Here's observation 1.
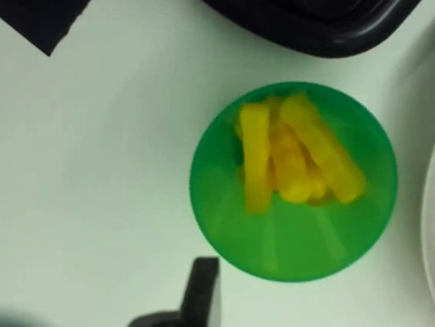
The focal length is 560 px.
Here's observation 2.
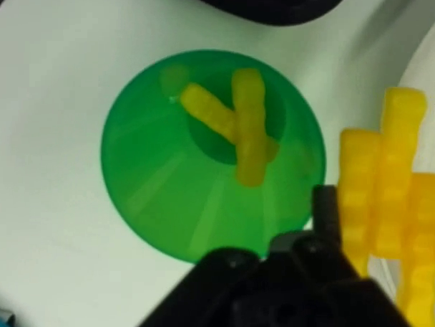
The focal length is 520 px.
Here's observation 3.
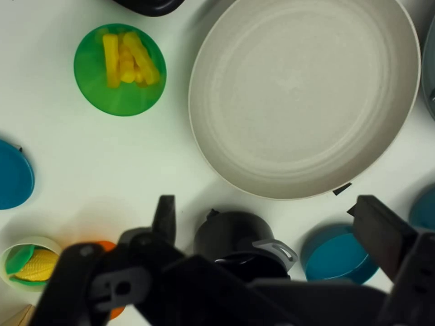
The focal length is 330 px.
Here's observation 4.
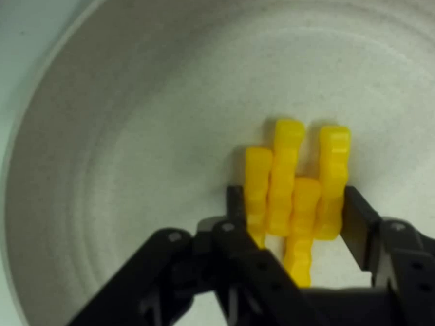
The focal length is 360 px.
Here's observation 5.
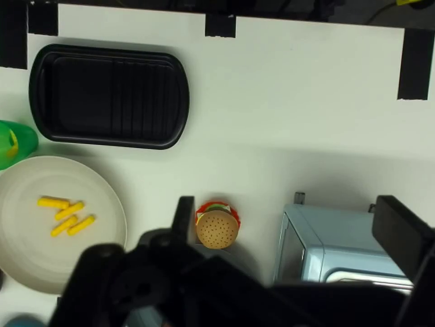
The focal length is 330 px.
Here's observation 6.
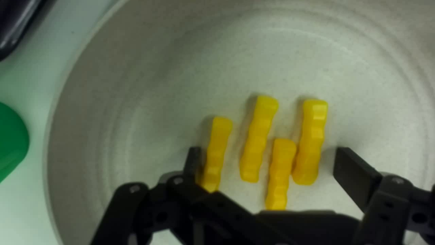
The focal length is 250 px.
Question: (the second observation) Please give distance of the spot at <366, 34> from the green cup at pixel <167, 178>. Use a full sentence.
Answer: A straight line from the spot at <366, 34> to the green cup at pixel <167, 178> would be 114 mm long.

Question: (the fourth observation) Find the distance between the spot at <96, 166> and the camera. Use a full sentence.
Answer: The camera sees the spot at <96, 166> at a depth of 166 mm.

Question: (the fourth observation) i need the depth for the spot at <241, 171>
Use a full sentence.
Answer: Relative to the camera, the spot at <241, 171> sits at a depth of 169 mm.

